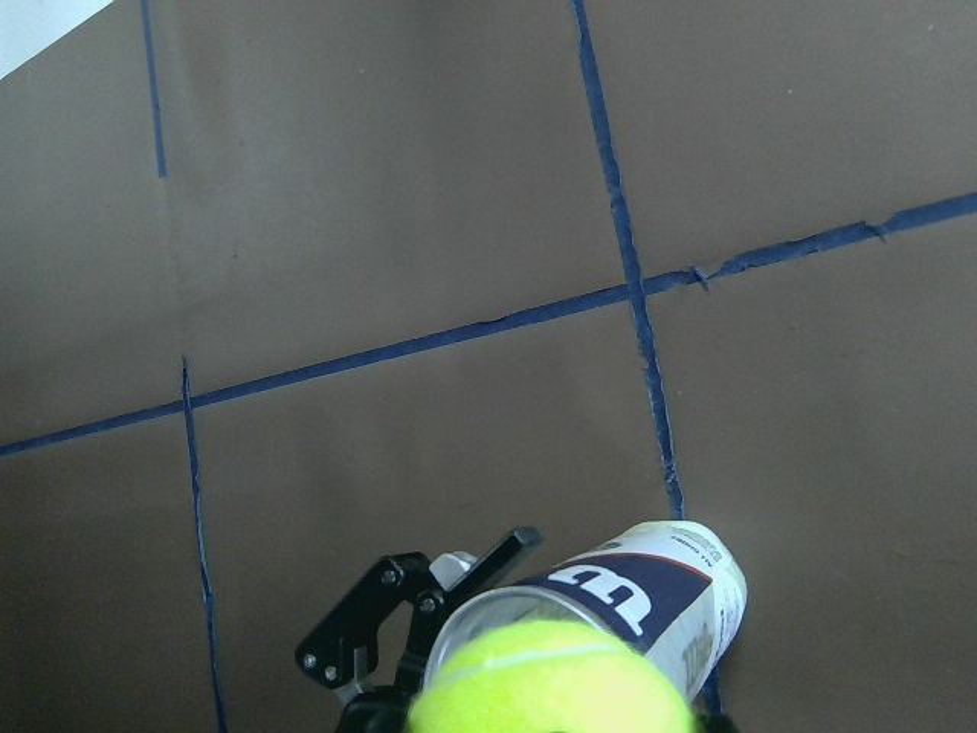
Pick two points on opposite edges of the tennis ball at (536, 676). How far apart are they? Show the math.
Real size ≈ 5.0 cm
Opposite edges: (435, 676), (663, 676)
Size in the image = 663 - 435 = 228 px
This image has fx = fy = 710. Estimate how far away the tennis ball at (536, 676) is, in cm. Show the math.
Distance from the camera = focal length × real size / size in the image = 710 × 5.0 / 228 = 15.6 cm
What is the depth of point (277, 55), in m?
0.574
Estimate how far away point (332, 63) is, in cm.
54.6
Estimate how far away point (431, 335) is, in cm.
49.3
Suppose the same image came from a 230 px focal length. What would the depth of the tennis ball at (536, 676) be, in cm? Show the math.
Distance from the camera = focal length × real size / size in the image = 230 × 5.0 / 228 = 5.0 cm
